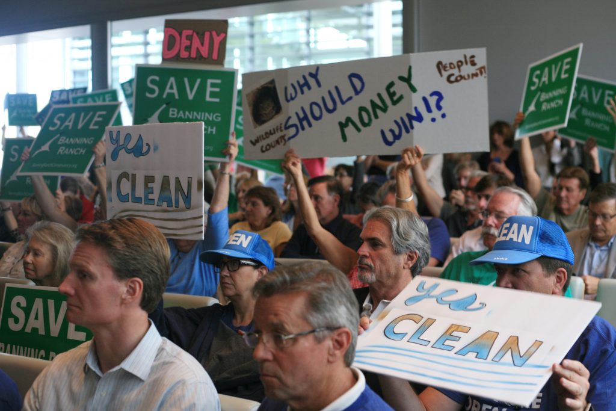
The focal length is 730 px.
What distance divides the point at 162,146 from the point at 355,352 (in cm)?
197

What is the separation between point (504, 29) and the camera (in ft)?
24.4

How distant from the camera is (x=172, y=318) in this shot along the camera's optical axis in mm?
2799

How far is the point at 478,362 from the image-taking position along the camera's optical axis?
1519 millimetres

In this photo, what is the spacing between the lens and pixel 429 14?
7.68m

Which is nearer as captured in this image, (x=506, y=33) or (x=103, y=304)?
(x=103, y=304)

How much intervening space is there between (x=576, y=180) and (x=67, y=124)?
142 inches

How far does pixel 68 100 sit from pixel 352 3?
138 inches

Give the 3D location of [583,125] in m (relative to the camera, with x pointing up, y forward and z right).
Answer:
(0.66, 6.02, 2.29)

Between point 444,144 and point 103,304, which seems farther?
point 444,144

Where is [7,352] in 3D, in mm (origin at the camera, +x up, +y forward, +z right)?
(-624, 3090, -1278)

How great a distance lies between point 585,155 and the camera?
6707mm

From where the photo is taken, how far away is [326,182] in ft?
16.8

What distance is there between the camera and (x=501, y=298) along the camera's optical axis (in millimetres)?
1664

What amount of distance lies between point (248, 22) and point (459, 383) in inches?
452

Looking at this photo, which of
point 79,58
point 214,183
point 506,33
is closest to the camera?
point 214,183

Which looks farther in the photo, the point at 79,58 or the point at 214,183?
the point at 79,58

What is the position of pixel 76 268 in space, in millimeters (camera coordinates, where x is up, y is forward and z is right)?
(-165, 1911, -610)

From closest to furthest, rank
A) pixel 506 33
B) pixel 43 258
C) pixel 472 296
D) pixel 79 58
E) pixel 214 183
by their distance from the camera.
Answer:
pixel 472 296 → pixel 43 258 → pixel 214 183 → pixel 506 33 → pixel 79 58

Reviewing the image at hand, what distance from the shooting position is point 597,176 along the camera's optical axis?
5848mm

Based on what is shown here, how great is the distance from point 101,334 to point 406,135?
2.28m

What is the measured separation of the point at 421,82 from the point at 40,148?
2.84 meters

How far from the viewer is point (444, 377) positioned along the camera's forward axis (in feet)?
4.93
